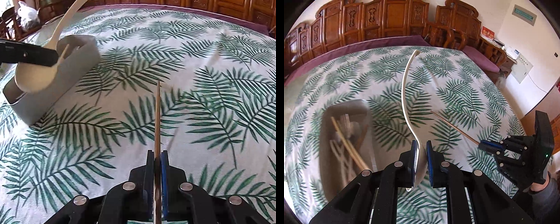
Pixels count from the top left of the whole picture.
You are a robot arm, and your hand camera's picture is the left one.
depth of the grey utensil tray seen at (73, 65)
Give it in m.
0.255 m, roughly.
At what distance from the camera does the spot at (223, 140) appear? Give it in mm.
Around 165 mm.
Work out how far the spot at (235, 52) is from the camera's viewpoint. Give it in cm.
It's roughly 28.8 cm from the lens.
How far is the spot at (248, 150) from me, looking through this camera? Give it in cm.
15.0 cm, roughly.
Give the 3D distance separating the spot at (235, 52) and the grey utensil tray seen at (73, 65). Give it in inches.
roughly 13.4 in
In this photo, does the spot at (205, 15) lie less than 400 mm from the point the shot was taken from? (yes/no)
no
